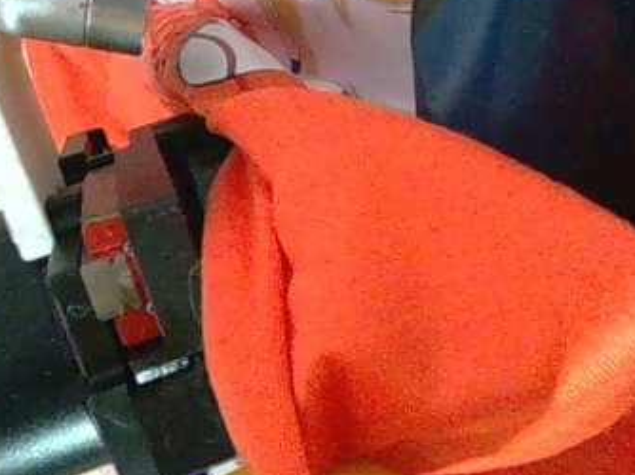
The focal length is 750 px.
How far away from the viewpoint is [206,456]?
0.402 ft

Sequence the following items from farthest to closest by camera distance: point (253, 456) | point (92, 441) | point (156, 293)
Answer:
point (92, 441)
point (156, 293)
point (253, 456)

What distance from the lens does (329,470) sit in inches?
3.37

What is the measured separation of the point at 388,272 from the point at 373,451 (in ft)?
0.068

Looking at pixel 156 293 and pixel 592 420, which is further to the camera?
pixel 156 293

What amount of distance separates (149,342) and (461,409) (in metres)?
0.054

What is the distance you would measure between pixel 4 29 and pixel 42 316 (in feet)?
0.164

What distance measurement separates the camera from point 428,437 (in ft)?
0.288

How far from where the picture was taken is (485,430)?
0.088 m

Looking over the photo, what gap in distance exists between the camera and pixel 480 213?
8.8 centimetres

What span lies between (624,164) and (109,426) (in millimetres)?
108

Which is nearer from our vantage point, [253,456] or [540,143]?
[253,456]

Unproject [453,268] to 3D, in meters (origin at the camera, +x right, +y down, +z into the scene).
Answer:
(0.016, 0.004, 0.088)

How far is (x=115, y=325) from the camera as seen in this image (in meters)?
0.118

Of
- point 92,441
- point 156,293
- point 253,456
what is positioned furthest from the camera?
point 92,441

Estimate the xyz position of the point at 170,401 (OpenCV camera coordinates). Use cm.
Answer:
(-2.4, 2.6, 12.0)

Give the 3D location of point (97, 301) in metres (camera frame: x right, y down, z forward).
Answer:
(-0.034, 0.010, 0.114)

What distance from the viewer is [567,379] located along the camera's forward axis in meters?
0.087

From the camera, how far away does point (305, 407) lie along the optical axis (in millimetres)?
82

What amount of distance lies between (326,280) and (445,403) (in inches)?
0.78

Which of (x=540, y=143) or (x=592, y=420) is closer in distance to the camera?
(x=592, y=420)

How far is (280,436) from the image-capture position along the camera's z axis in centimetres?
7.7

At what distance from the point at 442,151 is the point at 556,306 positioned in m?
0.022
